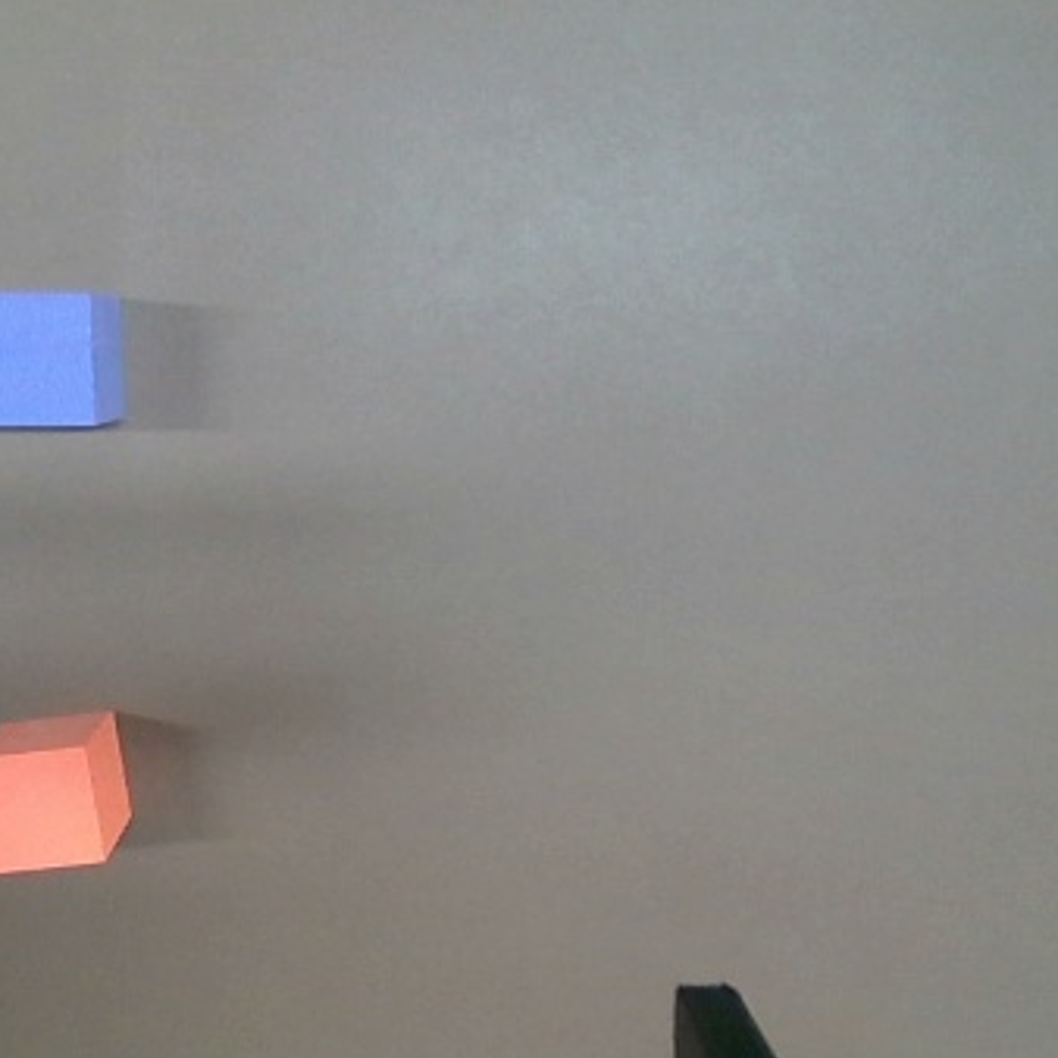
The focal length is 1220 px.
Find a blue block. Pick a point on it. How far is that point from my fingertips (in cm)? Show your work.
Where the fingertips would meet: pixel (319, 1009), depth ≈ 16.4 cm
Blue block: pixel (39, 352), depth ≈ 54.8 cm
Forward = object depth - fingertip depth = 54.8 - 16.4 = 38.4 cm
Right of the fingertips ≈ -15.2 cm
Down from the fingertips ≈ -15.8 cm
Total distance = √(forward² + right² + down²) = √(38.4² + (-15.2)² + (-15.8)²) = 44.2 cm
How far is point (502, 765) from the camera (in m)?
0.646
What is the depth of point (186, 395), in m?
0.608
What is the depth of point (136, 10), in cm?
57.1
